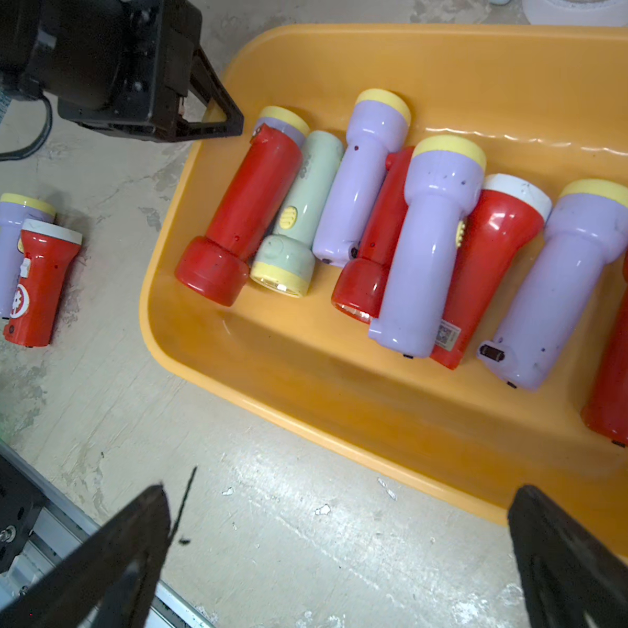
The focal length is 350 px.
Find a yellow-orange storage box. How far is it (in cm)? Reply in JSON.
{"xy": [606, 81], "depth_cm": 21.2}
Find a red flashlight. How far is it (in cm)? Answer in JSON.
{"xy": [44, 288], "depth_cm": 34.9}
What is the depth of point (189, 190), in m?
0.265
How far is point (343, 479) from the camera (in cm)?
25.9
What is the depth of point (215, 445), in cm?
29.3
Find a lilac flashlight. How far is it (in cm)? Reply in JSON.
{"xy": [8, 250], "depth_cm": 36.4}
